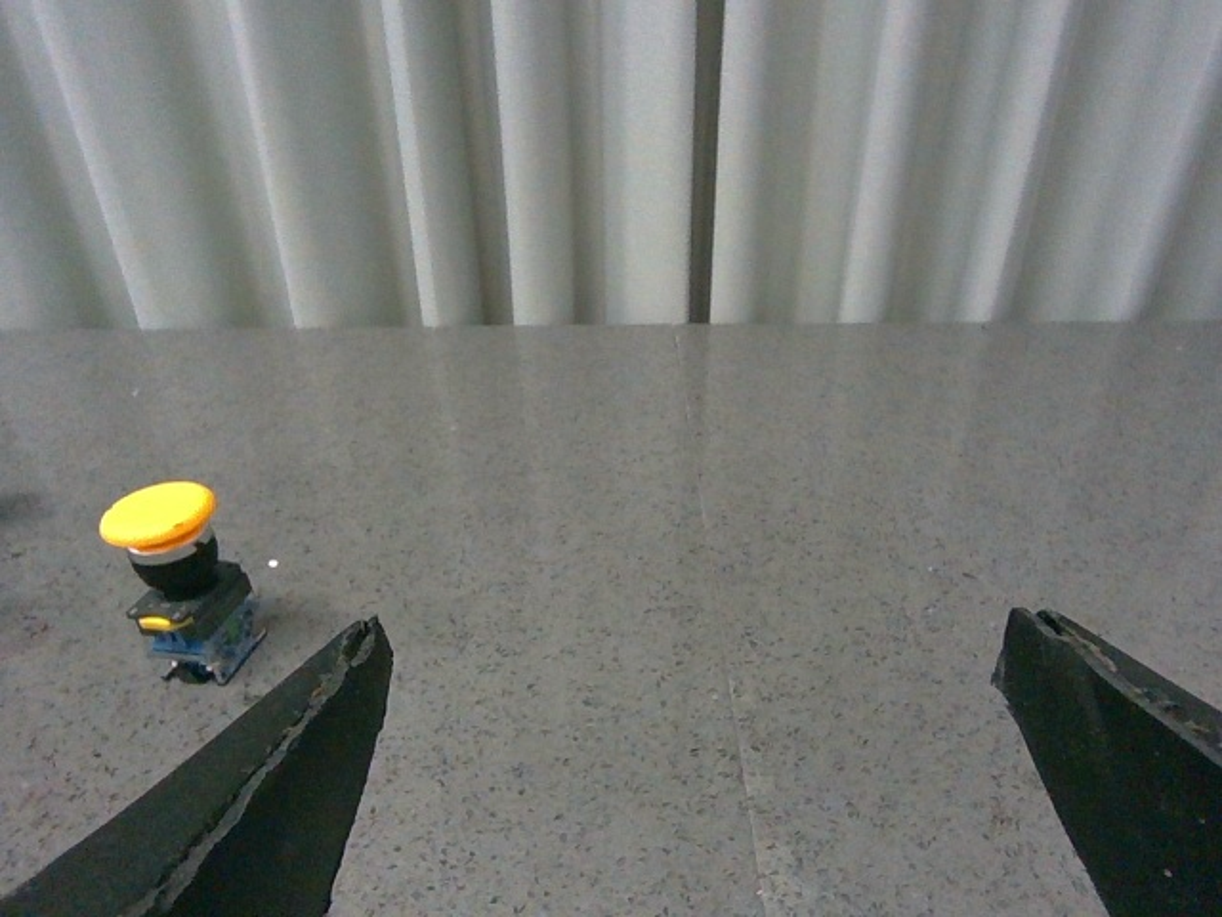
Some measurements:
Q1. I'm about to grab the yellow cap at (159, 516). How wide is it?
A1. Best guess: 0.038 metres.

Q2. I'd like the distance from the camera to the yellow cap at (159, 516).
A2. About 0.282 metres.

